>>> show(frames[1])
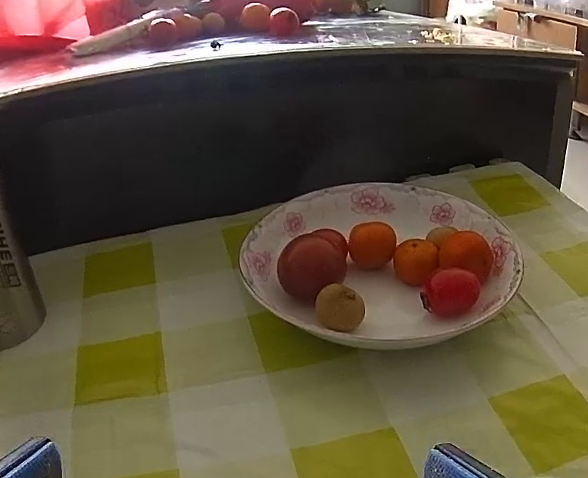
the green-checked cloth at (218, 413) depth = 29 centimeters
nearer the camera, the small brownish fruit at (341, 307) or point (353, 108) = the small brownish fruit at (341, 307)
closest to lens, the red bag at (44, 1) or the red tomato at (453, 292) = the red tomato
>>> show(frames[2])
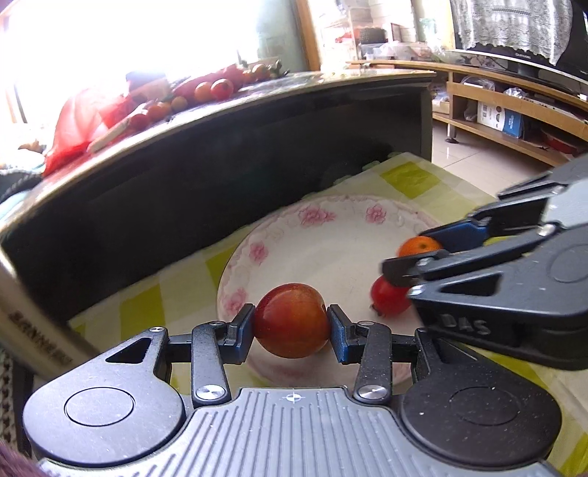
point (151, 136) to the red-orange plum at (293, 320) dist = 19 centimeters
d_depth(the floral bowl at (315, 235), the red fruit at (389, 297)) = 8 centimeters
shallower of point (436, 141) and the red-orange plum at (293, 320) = the red-orange plum at (293, 320)
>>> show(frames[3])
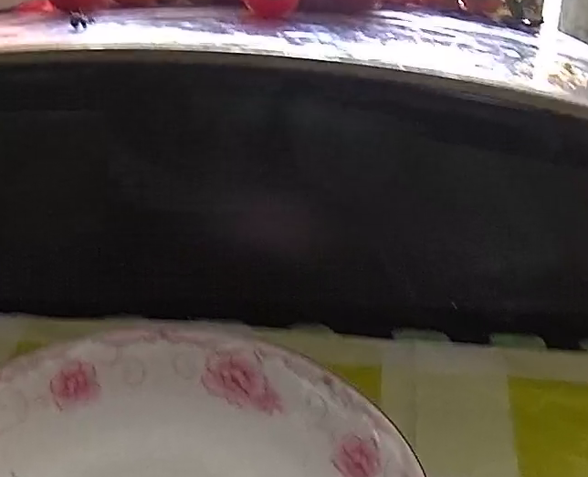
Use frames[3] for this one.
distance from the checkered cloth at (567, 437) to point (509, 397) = 3 centimeters
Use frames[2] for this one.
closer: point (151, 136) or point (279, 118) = point (151, 136)
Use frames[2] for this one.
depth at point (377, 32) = 133 centimeters
